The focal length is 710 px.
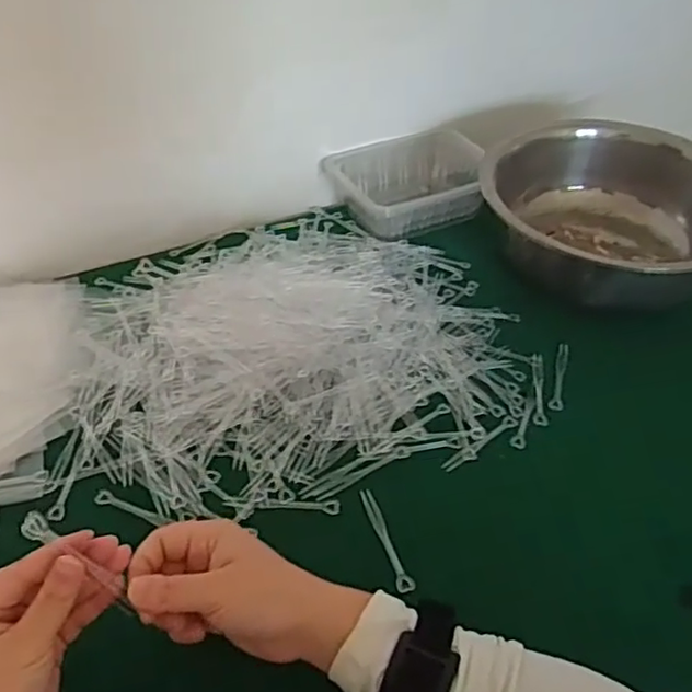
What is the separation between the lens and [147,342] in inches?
24.98

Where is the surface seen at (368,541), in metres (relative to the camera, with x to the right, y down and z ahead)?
(0.016, 0.140, 0.509)

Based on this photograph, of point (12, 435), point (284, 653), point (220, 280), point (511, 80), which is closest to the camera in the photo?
point (284, 653)

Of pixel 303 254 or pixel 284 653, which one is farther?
pixel 303 254

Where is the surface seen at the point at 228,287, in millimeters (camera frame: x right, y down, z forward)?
(-106, -53, 637)

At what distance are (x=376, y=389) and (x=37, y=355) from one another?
29.4 cm

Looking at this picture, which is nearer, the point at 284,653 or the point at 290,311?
the point at 284,653

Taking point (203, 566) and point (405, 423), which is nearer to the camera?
point (203, 566)

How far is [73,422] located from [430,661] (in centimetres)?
34.7

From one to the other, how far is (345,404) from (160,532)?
0.20 metres

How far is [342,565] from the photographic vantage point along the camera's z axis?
0.50 metres

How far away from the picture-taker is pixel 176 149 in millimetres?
817

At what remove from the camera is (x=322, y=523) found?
0.52 metres

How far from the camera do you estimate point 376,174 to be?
0.83 meters

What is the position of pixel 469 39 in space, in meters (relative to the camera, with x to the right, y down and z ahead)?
(0.208, -0.516, 1.198)

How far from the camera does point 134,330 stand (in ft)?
2.10

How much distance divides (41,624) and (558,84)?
3.678 ft

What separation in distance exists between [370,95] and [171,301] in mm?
724

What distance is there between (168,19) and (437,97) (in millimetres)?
583

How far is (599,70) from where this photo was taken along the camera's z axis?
1136 millimetres

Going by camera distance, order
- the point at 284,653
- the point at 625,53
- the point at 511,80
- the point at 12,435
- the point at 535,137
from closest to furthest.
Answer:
the point at 284,653, the point at 12,435, the point at 535,137, the point at 625,53, the point at 511,80

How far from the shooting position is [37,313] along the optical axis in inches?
25.68

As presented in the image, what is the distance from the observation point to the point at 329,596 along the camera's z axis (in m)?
0.41
